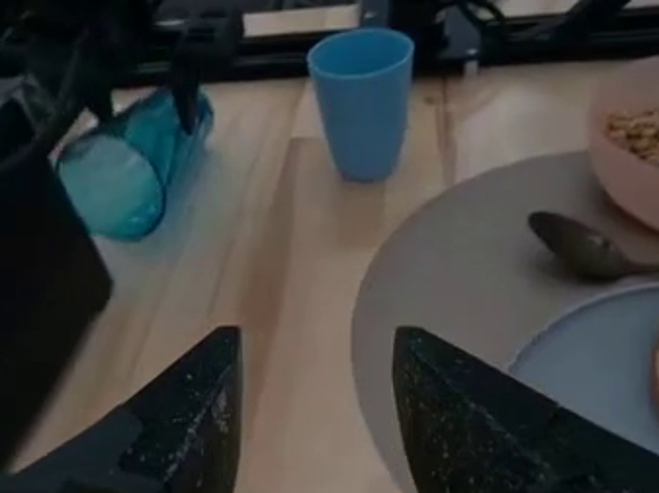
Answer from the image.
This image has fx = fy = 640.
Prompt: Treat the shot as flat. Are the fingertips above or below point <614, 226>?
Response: below

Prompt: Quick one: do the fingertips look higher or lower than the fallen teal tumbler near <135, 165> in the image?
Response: lower

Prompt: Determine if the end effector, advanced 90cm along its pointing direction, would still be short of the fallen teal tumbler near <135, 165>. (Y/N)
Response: N

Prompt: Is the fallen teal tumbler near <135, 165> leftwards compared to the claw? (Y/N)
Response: Y

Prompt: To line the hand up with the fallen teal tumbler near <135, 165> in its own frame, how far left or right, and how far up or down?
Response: 11.4cm to the left, then 4.9cm down

